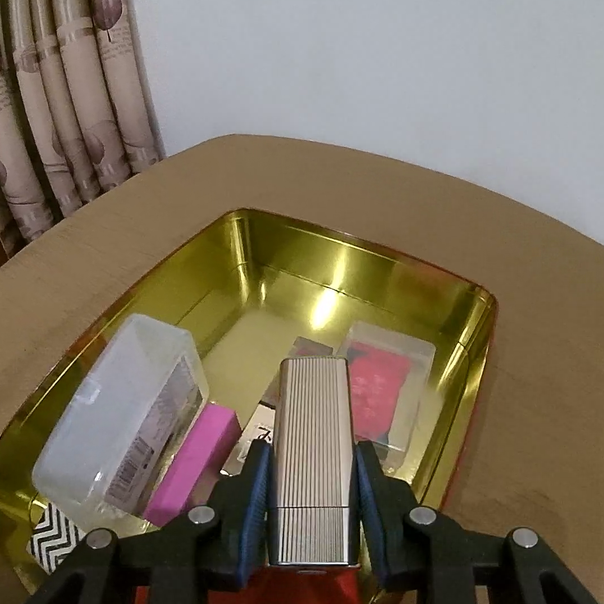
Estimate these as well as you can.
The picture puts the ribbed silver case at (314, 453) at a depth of eleven centimetres.
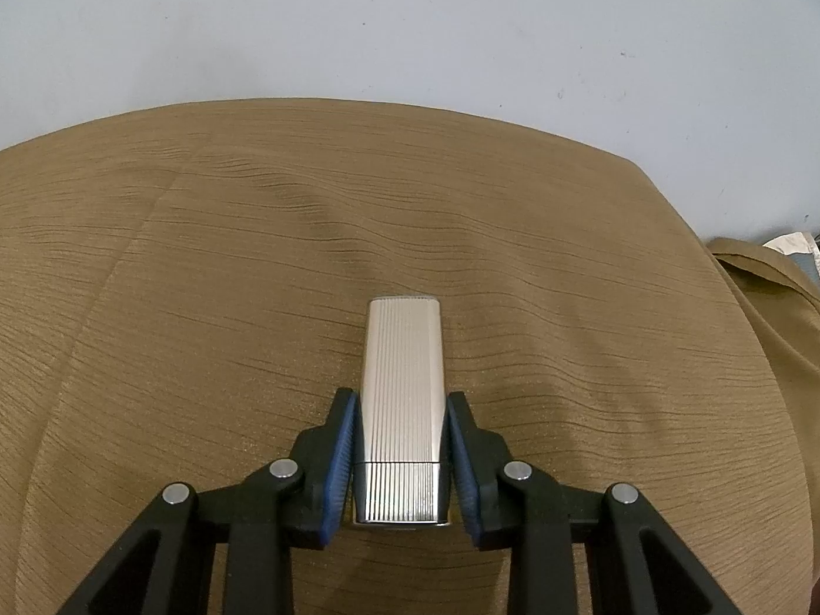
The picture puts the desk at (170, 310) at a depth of sixteen centimetres.
